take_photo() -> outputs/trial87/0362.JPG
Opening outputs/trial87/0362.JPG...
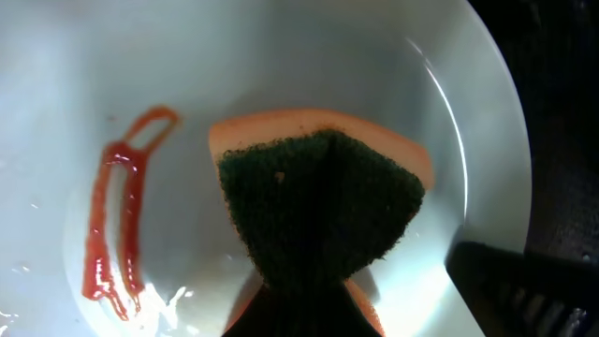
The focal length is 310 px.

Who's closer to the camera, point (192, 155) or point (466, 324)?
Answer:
point (192, 155)
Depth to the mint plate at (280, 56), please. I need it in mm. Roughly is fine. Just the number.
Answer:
91
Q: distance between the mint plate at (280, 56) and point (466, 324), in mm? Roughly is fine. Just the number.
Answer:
126
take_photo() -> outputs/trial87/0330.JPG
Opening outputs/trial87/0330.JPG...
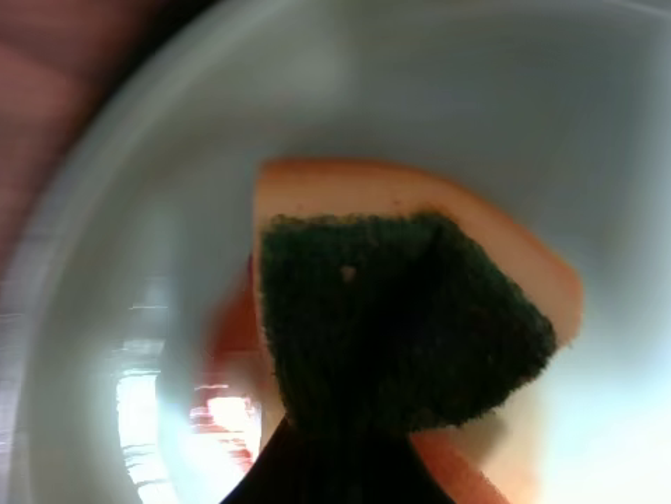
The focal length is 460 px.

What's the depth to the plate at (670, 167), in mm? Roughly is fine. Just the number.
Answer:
96
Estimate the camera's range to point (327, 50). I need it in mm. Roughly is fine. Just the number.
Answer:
88
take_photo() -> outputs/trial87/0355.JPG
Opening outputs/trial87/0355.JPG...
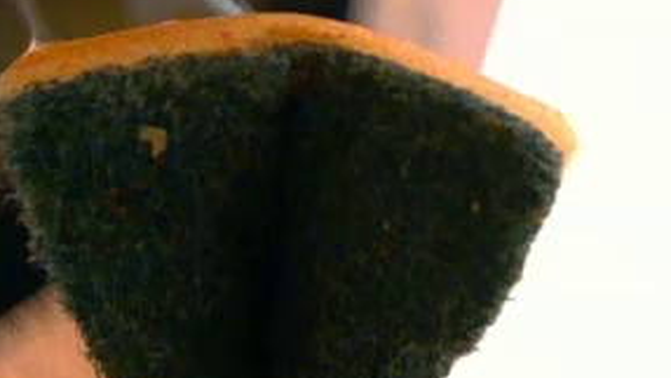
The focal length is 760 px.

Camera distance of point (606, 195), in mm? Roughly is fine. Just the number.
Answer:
447
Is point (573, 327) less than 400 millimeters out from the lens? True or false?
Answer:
False
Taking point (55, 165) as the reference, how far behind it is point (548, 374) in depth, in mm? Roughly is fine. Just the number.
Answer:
489
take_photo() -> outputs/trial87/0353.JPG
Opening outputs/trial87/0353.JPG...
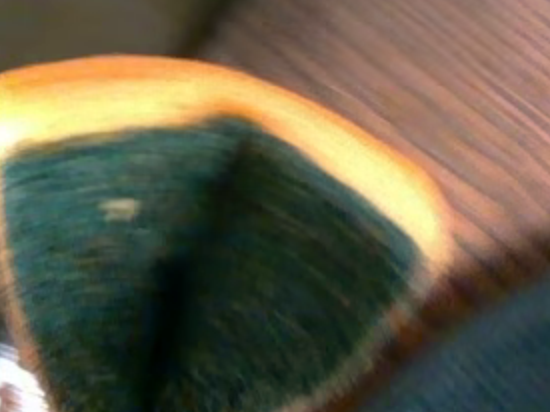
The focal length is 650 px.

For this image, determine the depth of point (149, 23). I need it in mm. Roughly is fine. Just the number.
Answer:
221
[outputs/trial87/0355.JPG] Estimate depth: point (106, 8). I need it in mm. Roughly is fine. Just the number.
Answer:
193
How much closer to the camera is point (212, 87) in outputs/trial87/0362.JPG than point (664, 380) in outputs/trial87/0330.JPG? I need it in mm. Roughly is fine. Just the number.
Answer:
22
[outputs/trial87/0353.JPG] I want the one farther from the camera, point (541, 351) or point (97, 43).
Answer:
point (541, 351)
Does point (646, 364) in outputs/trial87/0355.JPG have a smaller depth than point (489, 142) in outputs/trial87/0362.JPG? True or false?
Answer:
False
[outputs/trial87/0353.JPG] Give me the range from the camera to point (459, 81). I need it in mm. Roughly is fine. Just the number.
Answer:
252
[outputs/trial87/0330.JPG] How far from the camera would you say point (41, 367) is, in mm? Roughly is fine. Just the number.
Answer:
100
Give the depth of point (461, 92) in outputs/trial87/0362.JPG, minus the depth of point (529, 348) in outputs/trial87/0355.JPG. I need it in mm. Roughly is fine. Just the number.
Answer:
-459
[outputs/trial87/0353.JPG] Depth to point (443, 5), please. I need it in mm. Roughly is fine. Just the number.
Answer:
249
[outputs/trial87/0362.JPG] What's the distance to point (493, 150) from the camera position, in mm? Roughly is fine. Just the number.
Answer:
103
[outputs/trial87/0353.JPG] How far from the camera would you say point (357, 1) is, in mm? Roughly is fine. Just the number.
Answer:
241
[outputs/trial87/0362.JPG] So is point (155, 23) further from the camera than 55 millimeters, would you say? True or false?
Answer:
True
